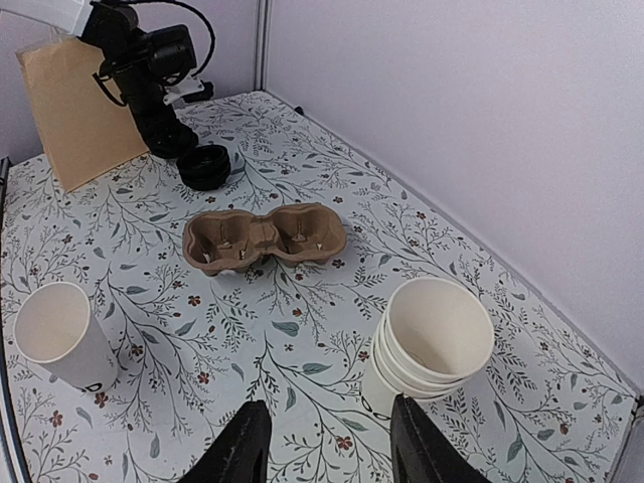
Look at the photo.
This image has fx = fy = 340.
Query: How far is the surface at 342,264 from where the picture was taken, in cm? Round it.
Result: 48 centimeters.
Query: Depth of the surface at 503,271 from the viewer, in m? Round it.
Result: 0.51 meters.
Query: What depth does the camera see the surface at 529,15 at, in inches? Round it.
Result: 14 inches.
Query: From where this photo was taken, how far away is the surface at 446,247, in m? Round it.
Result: 0.53 meters.
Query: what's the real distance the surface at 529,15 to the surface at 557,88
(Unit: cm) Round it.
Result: 11 centimeters.
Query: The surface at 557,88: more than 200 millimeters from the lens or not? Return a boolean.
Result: True
